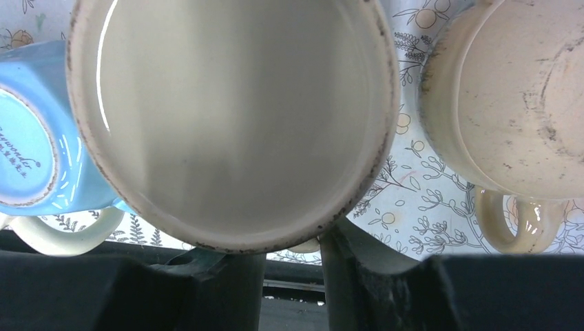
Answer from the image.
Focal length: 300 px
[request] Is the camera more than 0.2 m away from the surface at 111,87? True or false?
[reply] false
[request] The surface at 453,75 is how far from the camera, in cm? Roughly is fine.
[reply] 12
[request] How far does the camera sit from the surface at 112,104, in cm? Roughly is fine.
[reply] 9
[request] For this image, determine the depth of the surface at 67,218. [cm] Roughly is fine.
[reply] 25
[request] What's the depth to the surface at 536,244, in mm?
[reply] 144
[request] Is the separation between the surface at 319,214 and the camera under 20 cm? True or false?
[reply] true
